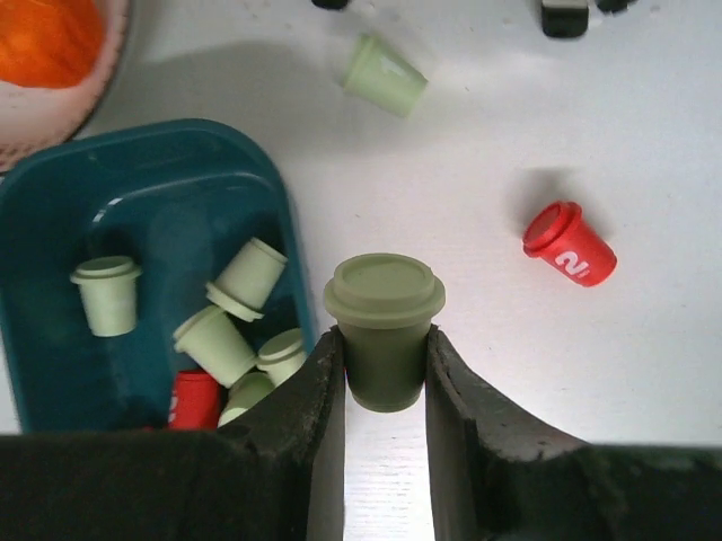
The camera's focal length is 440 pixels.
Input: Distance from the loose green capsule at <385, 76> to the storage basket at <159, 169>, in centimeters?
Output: 14.1 cm or so.
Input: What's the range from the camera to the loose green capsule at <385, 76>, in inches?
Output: The depth is 9.0 in.
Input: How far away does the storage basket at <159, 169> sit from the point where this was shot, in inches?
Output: The camera is 10.2 in from the storage basket at <159, 169>.
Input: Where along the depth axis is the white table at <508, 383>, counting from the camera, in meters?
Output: 0.263 m or so.
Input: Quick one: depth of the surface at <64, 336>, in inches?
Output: 10.2 in or so.
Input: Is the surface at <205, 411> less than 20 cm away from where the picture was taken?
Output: no
